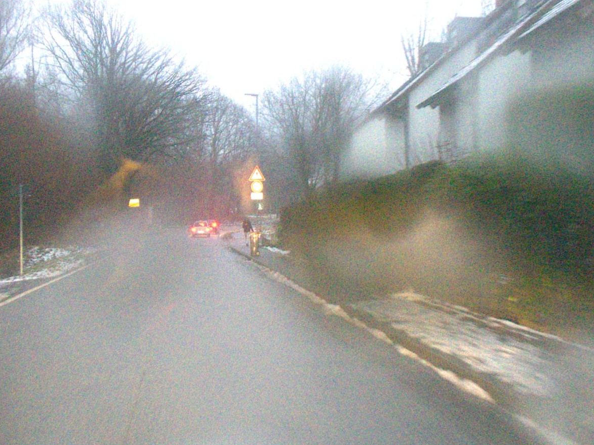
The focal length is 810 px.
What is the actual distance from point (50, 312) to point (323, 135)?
115ft

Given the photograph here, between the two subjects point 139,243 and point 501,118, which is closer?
point 501,118

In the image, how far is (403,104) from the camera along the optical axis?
91.4 feet

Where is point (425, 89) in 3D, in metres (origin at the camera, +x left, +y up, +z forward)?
(-4.27, 4.24, 27.70)

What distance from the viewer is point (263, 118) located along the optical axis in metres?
42.8

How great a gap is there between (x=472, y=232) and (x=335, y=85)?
111ft

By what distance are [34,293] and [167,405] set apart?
11229mm

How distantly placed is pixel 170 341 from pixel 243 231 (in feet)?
108

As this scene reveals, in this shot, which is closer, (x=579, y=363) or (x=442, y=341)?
(x=579, y=363)

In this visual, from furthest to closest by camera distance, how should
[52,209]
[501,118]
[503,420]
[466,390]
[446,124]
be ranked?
[52,209]
[446,124]
[501,118]
[466,390]
[503,420]

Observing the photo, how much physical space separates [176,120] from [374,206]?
44.1 metres

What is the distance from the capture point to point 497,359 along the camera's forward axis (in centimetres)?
843

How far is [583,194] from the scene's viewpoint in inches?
369

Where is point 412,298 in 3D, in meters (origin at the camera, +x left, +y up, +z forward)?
(-2.00, -1.26, 14.41)

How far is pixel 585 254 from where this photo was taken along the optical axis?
362 inches

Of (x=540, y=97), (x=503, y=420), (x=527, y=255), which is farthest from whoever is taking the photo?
(x=540, y=97)

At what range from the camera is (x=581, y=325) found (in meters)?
9.56

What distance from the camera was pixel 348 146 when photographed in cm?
3759

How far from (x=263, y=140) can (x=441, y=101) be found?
20.3 meters

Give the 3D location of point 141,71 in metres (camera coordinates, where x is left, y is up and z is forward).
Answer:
(11.18, 10.36, 57.65)

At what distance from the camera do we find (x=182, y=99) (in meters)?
58.6

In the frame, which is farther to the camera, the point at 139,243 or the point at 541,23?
the point at 139,243

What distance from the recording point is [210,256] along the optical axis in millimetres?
42880
